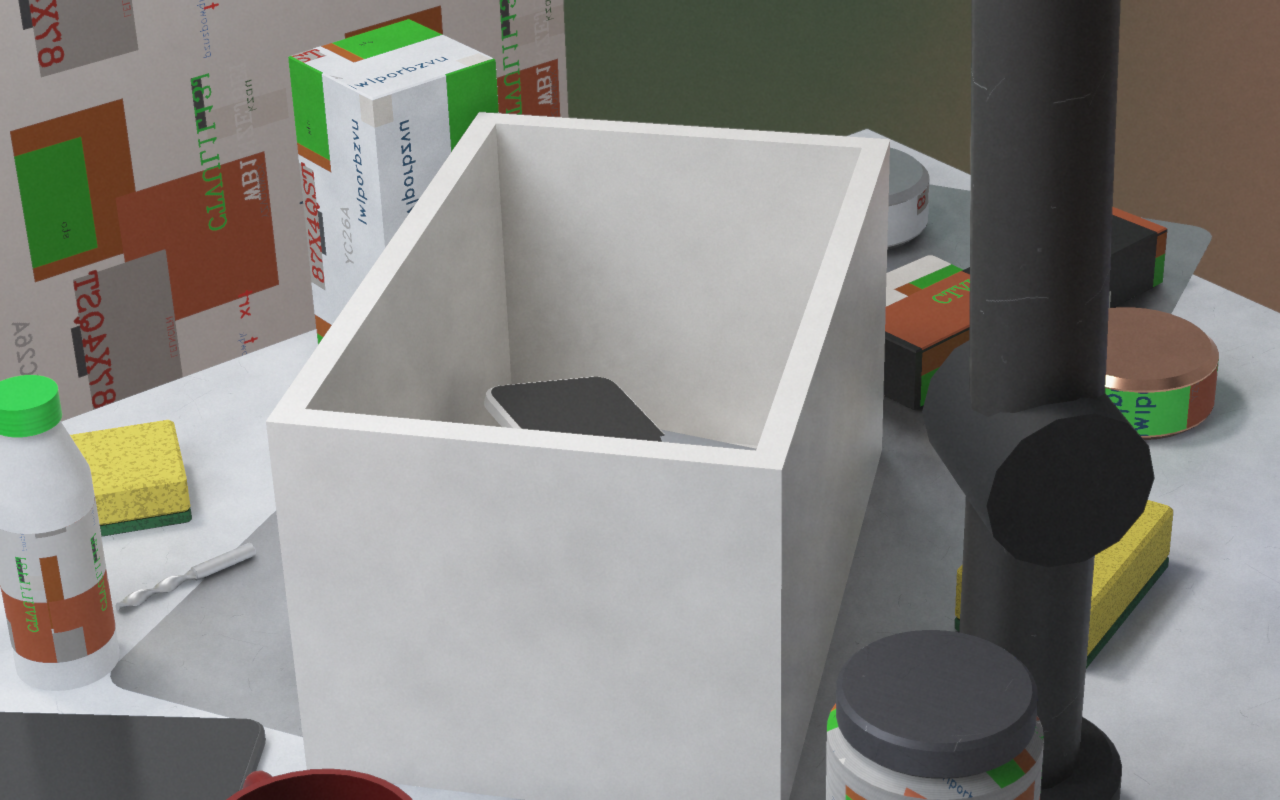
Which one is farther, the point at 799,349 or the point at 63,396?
the point at 63,396

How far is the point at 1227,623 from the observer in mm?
1110

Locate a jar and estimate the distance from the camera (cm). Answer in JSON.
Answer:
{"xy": [934, 722], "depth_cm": 83.8}

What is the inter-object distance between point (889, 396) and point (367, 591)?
1.306ft

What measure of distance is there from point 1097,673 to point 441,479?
1.047 ft

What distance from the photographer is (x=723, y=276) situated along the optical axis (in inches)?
47.40

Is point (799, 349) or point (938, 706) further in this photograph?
point (799, 349)

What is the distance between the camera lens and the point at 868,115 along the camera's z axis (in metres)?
3.93

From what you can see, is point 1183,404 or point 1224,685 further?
point 1183,404

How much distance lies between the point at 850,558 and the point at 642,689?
20.7 cm

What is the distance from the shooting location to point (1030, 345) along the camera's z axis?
2.819 ft

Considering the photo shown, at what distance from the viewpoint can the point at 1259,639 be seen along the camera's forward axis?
109.9cm

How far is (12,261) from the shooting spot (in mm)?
1636

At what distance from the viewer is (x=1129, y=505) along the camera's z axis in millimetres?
887

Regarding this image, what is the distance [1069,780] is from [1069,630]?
7.3cm

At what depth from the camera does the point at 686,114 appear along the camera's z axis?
12.963 ft

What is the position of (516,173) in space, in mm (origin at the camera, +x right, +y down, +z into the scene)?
(-60, -110, 1201)

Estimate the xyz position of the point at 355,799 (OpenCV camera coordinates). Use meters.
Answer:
(-0.102, 0.144, 0.892)
